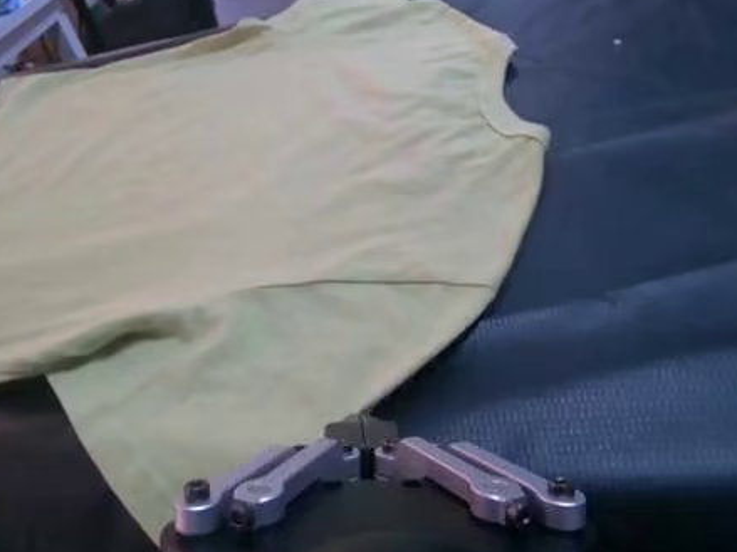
- camera proximity the spot at pixel <516, 453> vs the spot at pixel <655, 42>: The spot at pixel <516, 453>
- camera proximity the spot at pixel <57, 12> vs the spot at pixel <20, 326>: The spot at pixel <20, 326>
- camera proximity the spot at pixel <504, 314> vs the spot at pixel <177, 225>: The spot at pixel <504, 314>
- range the spot at pixel <20, 326> to the spot at pixel <655, 42>: 48.8 centimetres
- measured depth of the spot at pixel <422, 155>: 38.0 centimetres
